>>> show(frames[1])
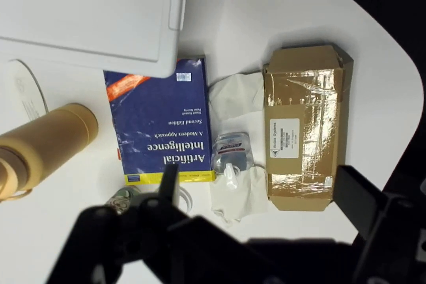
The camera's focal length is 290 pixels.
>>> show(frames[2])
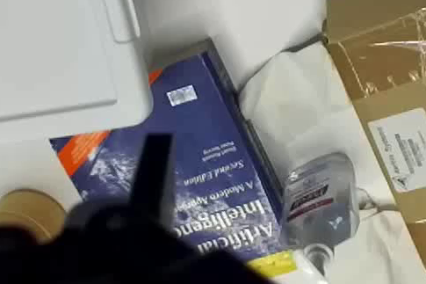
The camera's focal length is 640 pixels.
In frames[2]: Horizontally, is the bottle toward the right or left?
Right
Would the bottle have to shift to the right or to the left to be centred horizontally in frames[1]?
Right
